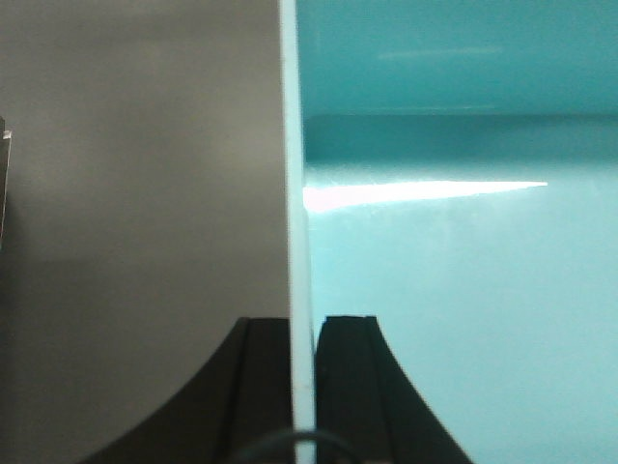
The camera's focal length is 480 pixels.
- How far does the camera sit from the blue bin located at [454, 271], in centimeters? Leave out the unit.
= 25.2
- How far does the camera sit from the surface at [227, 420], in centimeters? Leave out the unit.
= 7.4
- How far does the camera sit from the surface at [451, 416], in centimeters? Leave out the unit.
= 21.7
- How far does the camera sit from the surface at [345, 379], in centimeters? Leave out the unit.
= 8.4
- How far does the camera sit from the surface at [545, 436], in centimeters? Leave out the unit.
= 20.4
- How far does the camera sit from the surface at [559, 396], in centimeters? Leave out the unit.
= 21.8
